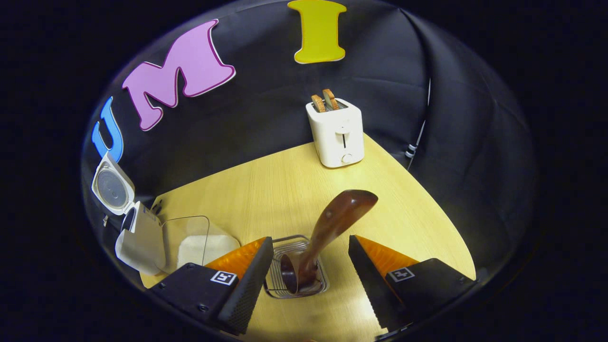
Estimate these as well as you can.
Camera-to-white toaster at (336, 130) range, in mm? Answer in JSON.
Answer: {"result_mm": 335}
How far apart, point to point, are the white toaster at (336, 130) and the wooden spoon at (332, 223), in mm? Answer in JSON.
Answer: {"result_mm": 281}
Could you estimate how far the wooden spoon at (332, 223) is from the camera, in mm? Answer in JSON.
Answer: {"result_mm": 109}
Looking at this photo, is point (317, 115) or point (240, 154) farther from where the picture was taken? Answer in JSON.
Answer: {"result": "point (240, 154)"}
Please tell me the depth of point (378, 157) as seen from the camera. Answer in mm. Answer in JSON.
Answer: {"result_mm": 412}
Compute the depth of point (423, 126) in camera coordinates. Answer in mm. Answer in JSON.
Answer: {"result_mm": 418}
